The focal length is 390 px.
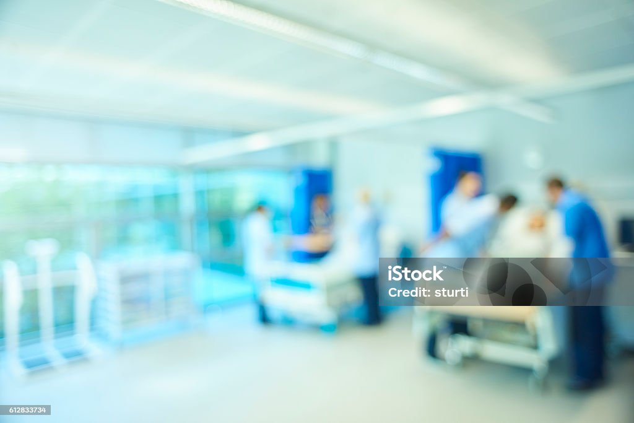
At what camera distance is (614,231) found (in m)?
3.66

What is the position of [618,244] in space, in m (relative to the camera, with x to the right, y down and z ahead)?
(2.78, 0.31, 3.57)

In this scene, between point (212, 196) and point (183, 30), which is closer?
point (183, 30)

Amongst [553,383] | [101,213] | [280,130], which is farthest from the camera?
[280,130]

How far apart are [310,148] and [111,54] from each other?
12.4 ft

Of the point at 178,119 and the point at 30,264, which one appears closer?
the point at 30,264

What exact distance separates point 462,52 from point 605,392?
2540 mm

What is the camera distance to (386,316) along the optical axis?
4.38 meters

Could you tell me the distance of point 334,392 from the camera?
2.41m

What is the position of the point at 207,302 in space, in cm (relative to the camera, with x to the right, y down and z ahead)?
(-144, 120, 512)

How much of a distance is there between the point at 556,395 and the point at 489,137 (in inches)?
123

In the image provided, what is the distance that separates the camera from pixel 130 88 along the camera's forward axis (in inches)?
131

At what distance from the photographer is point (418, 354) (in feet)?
10.7

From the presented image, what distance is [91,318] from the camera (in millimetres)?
3482

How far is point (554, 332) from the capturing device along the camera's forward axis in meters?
2.72

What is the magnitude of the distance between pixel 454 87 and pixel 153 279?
3518mm

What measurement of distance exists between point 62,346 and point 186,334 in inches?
54.9

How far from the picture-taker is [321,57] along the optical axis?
115 inches

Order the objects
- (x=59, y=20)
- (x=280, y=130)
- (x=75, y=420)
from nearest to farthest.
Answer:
(x=75, y=420) → (x=59, y=20) → (x=280, y=130)

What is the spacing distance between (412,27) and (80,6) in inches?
74.0

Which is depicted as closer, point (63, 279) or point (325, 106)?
point (63, 279)

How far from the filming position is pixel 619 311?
3.33 meters

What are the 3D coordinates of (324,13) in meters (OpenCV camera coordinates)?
(0.04, -1.14, 2.23)
